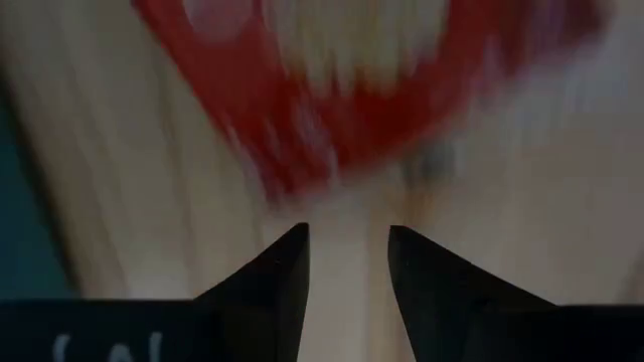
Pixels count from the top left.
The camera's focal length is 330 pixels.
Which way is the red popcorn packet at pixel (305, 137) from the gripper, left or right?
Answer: left
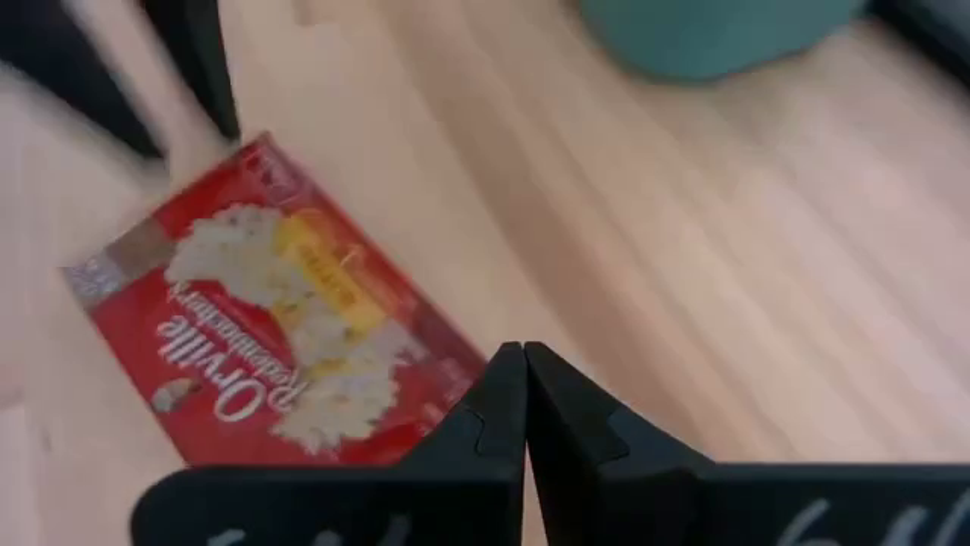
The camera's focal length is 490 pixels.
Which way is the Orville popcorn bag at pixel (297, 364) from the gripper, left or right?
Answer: left
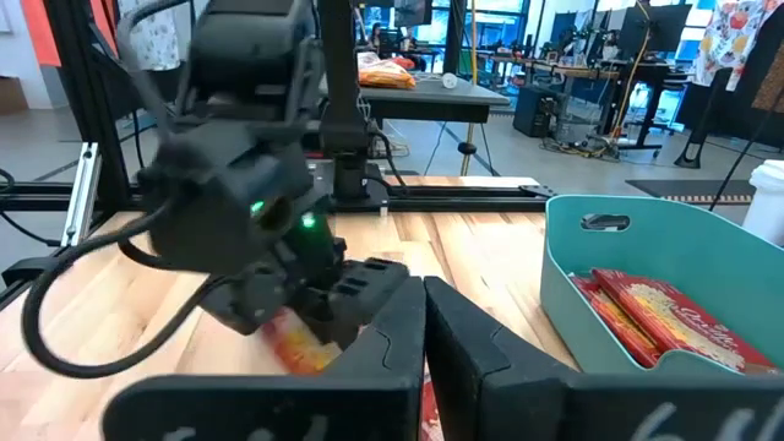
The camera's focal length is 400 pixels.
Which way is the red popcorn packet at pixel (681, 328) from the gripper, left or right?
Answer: right
